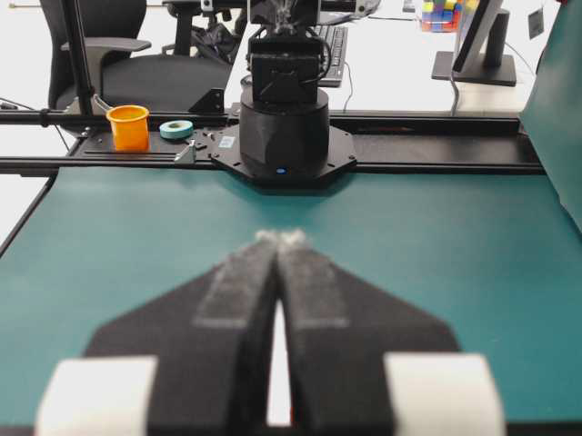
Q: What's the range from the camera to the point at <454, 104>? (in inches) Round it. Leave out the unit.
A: 43
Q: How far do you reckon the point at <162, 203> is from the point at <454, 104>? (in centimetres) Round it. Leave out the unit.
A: 60
